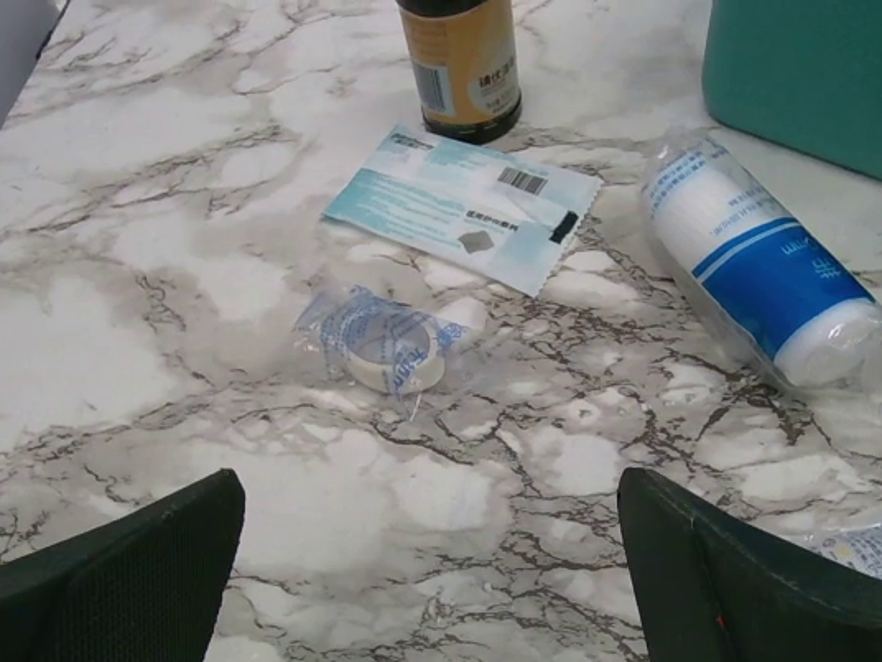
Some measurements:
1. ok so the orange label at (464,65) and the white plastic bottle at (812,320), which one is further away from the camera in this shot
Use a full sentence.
Of the orange label at (464,65) and the white plastic bottle at (812,320), the more distant from the viewpoint is the orange label.
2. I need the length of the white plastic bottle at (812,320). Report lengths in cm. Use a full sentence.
In the real world, the longest dimension of the white plastic bottle at (812,320) is about 8.7 centimeters.
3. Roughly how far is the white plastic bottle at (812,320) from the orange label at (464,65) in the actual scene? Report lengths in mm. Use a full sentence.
The distance from the white plastic bottle at (812,320) to the orange label at (464,65) is 161 millimeters.
